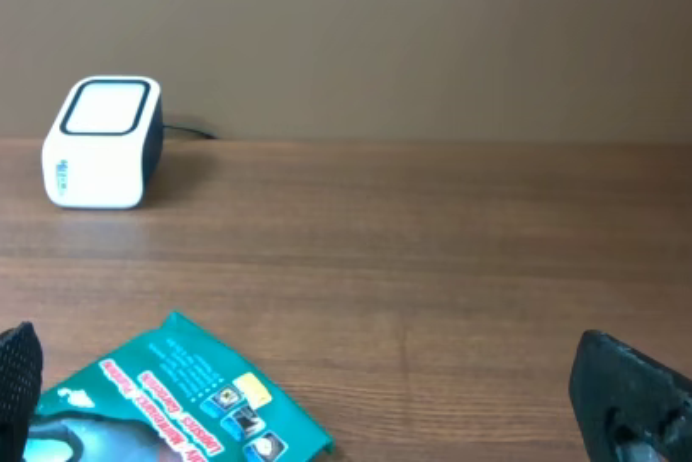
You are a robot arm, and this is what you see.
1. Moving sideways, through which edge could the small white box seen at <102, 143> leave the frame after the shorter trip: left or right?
Left
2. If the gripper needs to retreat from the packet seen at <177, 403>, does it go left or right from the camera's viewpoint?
Right
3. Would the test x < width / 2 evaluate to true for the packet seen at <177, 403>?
Yes
